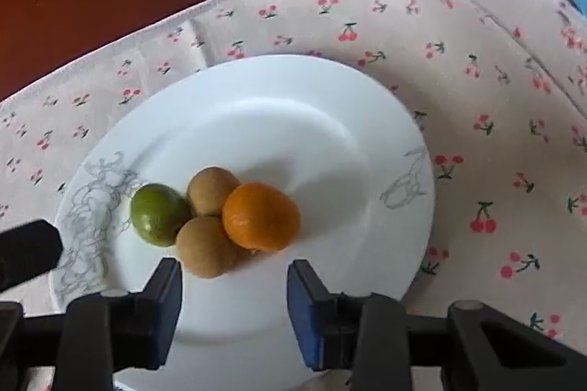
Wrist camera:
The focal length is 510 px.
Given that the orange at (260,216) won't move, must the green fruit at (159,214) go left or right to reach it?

right

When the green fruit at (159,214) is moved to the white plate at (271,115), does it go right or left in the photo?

right

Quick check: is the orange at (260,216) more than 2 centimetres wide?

yes

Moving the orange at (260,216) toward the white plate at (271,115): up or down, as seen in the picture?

up

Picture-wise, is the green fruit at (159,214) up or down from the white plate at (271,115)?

down

